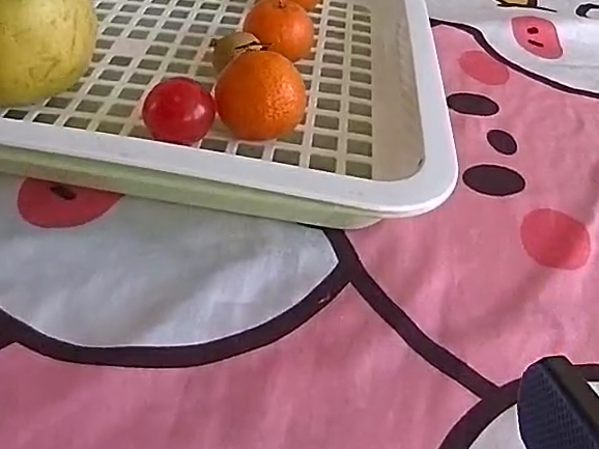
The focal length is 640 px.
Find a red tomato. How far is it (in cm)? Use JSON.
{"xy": [179, 108], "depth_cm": 25.3}
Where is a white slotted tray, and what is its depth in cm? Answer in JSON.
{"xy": [369, 155], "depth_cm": 27.7}
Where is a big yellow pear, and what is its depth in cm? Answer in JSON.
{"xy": [19, 15], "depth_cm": 24.2}
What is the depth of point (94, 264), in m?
0.23
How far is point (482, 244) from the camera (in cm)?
25.3
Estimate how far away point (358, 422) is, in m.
0.19
